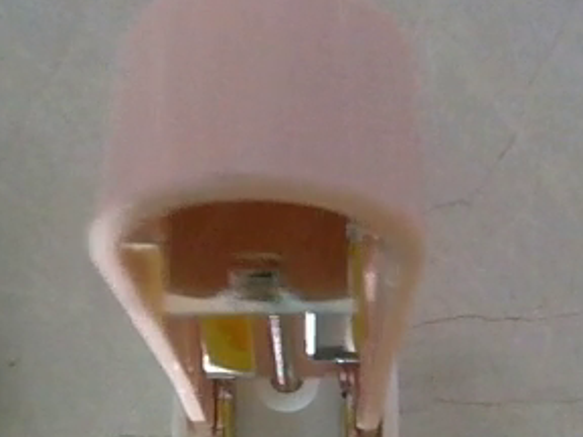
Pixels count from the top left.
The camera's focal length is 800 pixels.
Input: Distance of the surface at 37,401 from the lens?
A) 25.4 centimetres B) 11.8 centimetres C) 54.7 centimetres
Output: B
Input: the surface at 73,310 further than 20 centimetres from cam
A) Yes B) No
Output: B
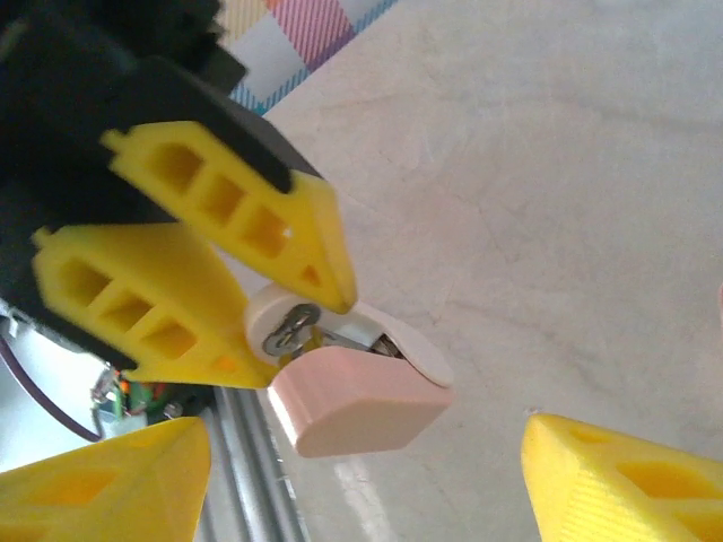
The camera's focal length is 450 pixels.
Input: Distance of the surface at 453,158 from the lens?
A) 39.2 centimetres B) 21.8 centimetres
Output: A
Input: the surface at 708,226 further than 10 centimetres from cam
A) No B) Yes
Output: B
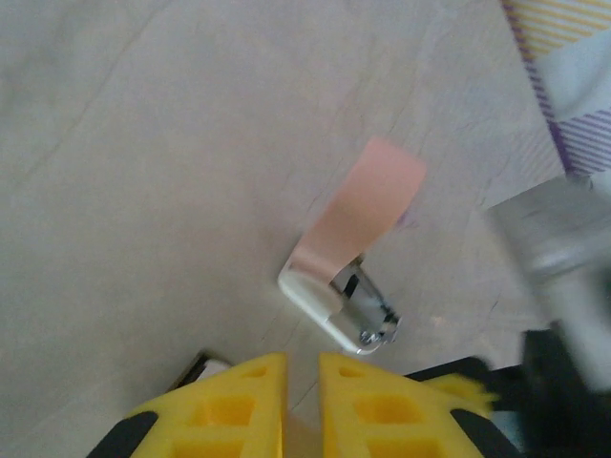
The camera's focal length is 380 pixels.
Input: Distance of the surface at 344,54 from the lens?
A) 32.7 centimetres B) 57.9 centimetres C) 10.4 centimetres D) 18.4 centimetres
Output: D
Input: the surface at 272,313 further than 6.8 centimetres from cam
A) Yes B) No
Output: A
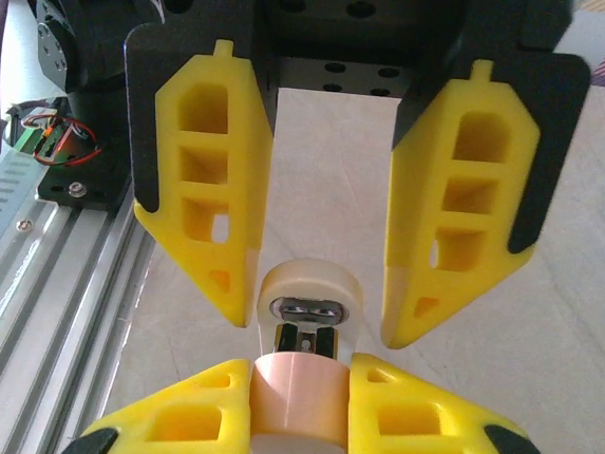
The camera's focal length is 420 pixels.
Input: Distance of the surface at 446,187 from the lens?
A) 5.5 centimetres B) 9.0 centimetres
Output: B
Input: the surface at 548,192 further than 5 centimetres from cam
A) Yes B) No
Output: A
